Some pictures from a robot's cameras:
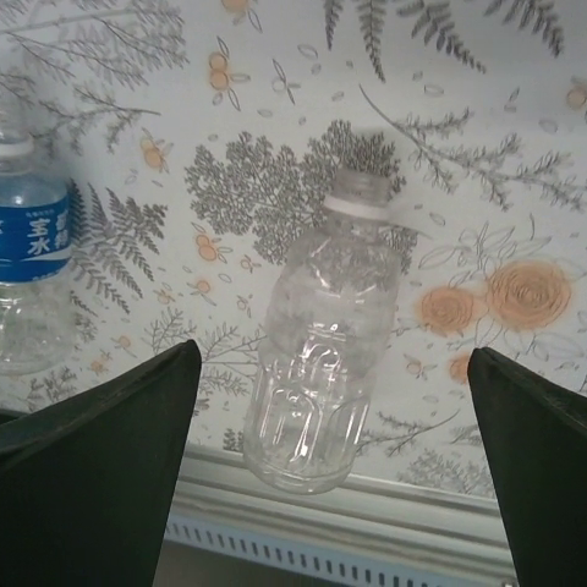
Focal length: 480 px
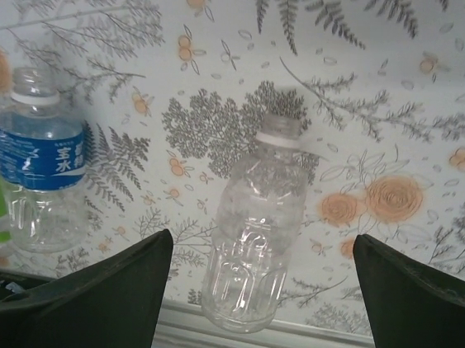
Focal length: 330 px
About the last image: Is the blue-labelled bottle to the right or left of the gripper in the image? left
